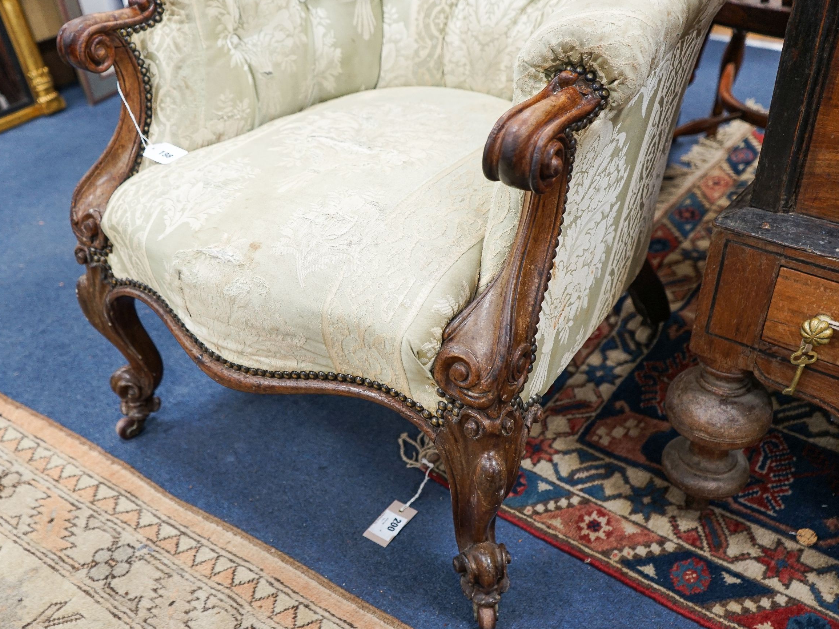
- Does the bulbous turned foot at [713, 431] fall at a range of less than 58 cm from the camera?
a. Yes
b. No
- b
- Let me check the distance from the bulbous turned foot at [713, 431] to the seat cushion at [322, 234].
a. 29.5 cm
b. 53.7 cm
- b
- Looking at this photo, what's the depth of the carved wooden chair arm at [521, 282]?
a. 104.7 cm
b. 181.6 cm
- a
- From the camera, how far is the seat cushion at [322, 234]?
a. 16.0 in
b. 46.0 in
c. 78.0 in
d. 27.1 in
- b
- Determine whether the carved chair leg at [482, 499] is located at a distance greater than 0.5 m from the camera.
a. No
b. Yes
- b
